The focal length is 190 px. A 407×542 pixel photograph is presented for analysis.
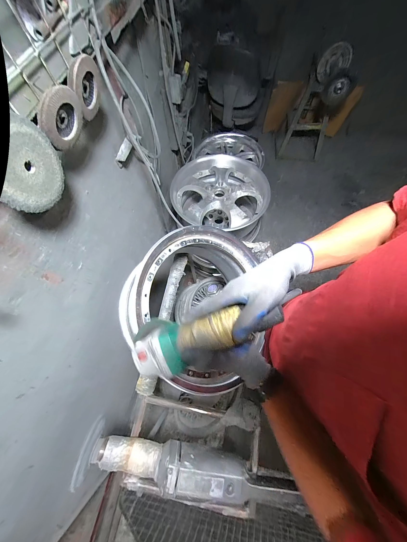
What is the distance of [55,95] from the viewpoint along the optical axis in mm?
293

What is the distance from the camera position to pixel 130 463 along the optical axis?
0.443 m

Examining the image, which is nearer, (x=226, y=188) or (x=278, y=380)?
(x=278, y=380)

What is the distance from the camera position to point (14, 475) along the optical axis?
39.9 cm

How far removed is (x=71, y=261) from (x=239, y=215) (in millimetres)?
698

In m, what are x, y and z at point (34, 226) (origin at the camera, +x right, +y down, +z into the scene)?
(-0.343, -0.091, 0.379)

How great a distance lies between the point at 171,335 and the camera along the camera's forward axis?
0.291 meters

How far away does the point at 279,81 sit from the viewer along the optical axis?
145.5 centimetres

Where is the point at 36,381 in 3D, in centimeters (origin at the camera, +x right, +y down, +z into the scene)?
(-38.7, 25.6, 43.3)

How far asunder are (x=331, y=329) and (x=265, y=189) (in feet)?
2.826

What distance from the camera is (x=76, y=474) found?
0.413 meters

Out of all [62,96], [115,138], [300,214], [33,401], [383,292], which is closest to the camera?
[383,292]

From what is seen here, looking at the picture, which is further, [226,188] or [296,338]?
[226,188]

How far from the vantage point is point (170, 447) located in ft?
1.485

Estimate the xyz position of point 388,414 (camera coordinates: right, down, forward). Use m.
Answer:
(0.149, 0.115, 0.150)

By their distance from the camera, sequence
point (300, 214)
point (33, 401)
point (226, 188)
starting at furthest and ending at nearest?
point (300, 214)
point (226, 188)
point (33, 401)

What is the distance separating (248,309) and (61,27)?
577mm

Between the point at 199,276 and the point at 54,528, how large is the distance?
3.934 feet

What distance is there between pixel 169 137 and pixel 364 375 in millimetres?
1302

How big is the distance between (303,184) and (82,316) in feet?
5.802

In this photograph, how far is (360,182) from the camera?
152.2 centimetres

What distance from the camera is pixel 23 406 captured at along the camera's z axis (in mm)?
405
